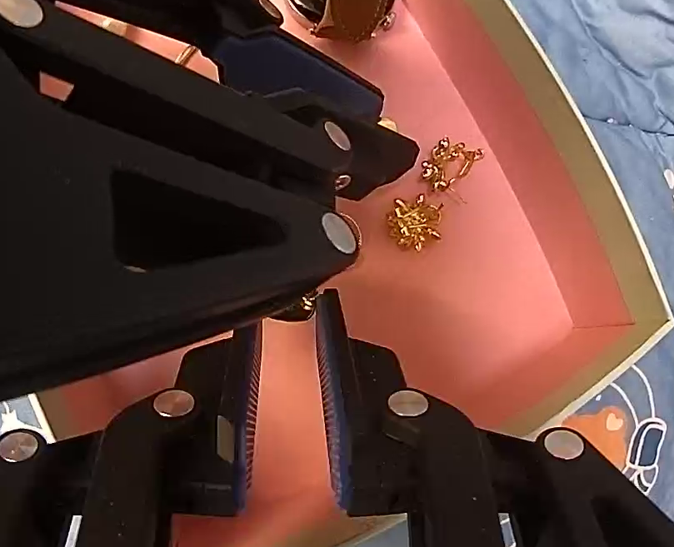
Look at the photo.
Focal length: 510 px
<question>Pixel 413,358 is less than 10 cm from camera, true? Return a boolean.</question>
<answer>false</answer>
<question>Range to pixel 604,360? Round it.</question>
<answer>12 cm</answer>
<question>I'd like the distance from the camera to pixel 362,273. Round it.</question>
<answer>16 cm</answer>
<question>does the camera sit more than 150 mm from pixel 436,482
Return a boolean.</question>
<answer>false</answer>
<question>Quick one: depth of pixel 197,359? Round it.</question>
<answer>10 cm</answer>
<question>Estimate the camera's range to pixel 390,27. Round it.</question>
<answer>16 cm</answer>
